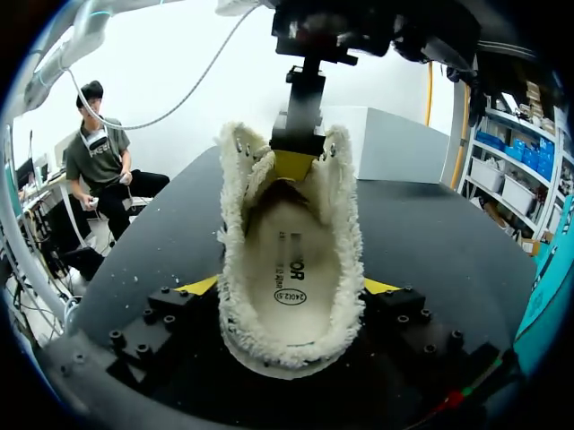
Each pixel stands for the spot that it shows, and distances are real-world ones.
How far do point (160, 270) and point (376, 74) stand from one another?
6.308ft

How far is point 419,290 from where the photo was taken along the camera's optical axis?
4.69 inches

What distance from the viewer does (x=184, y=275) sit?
0.417 ft

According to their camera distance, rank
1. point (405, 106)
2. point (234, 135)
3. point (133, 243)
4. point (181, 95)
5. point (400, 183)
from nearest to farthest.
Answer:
1. point (234, 135)
2. point (133, 243)
3. point (400, 183)
4. point (181, 95)
5. point (405, 106)

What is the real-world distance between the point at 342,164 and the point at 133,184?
1435 millimetres

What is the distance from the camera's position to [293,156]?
102 millimetres

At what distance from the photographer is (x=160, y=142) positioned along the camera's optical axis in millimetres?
1276

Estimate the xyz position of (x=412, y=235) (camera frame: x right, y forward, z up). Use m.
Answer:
(0.146, 0.189, -0.026)

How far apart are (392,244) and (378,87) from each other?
1.774 metres

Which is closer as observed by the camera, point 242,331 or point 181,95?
point 242,331

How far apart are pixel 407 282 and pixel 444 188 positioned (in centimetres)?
40.9

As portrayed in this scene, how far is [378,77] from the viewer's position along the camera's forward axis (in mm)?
1238

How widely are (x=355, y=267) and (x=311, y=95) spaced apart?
0.092 metres

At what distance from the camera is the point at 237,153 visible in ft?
0.369

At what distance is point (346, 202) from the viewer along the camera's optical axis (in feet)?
0.347

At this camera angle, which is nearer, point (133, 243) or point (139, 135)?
point (133, 243)

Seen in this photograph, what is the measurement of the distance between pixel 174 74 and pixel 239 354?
1.752 m

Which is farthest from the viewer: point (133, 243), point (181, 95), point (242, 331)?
point (181, 95)

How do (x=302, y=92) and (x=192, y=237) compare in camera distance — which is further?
(x=192, y=237)

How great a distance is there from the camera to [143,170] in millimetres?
1352

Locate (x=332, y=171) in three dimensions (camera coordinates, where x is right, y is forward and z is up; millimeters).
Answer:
(30, 127, 29)

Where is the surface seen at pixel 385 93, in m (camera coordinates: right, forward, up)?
(0.892, 1.324, 1.115)

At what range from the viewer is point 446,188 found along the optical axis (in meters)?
0.374
